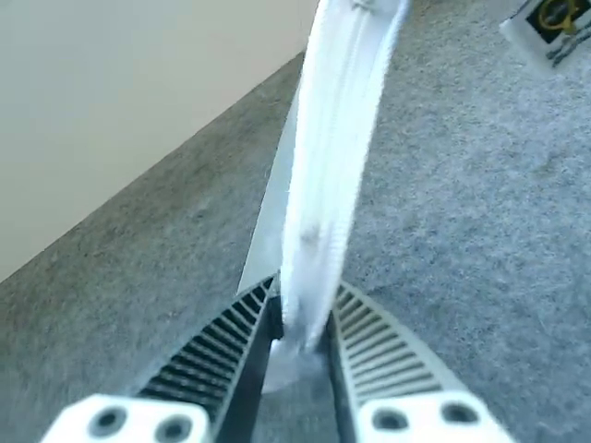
distance camera the white zipper strip seen at x=337, y=138
Reply in plain English. From the lens, the white zipper strip seen at x=337, y=138 is about 4.0 in away.
Find the depth of the spot at pixel x=48, y=57. Reply in plain English. The z-distance from the camera to the spot at pixel x=48, y=57 is 15.1 in.
how far between the white zipper strip seen at x=337, y=138 and the spot at pixel x=48, y=57
Reply in plain English. Taking depth into account, the white zipper strip seen at x=337, y=138 and the spot at pixel x=48, y=57 are 15.5 in apart.
The spot at pixel x=175, y=92 and the spot at pixel x=6, y=30: distance? Reply in plain English. distance from the spot at pixel x=175, y=92 to the spot at pixel x=6, y=30 is roughly 6.2 in
what depth is the spot at pixel x=144, y=365 at
Reply in plain English. From the lens, the spot at pixel x=144, y=365 is about 11.8 in away.
What's the distance to the spot at pixel x=244, y=361 from the camera position? Reply in plain English. The z-distance from the camera to the spot at pixel x=244, y=361 is 3.6 in.
In three-dimensional space, how far apart are the spot at pixel x=244, y=361 and the spot at pixel x=144, y=365? Reply in plain English. A straight line from the spot at pixel x=244, y=361 to the spot at pixel x=144, y=365 would be 9.4 in long.
How far away does the spot at pixel x=193, y=176 sit from the point where this was shot? Reply in plain English. The picture puts the spot at pixel x=193, y=176 at a depth of 16.7 in.
